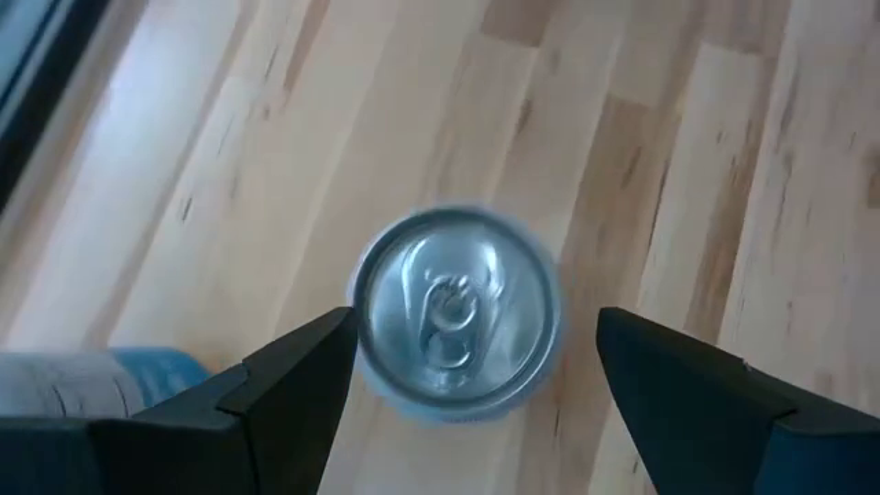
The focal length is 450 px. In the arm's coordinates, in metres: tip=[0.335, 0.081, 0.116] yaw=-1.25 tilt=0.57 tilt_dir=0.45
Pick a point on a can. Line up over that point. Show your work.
Can: pixel (457, 294)
Spot straight below the gripper: (484, 329)
Gap right in the picture ~ -0.007 m
Gap up in the picture ~ 0.009 m
Picture right, in the arm's axes = (cos(yaw), sin(yaw)) = (cos(-1.25), sin(-1.25)) = (0.315, -0.949)
Picture up, in the arm's axes = (-sin(yaw), cos(yaw)) = (0.949, 0.315)
Move = gap right * picture right + gap up * picture up = -0.007 * (0.315, -0.949) + 0.009 * (0.949, 0.315) = (0.006, 0.009) m
Target = tip + move = (0.335, 0.081) + (0.006, 0.009) = (0.341, 0.090) m
Distance to move = sqrt(0.006**2 + 0.009**2) = 0.011 m
Lined up already (within 0.02 m)? 0.011 < 0.02, so yes
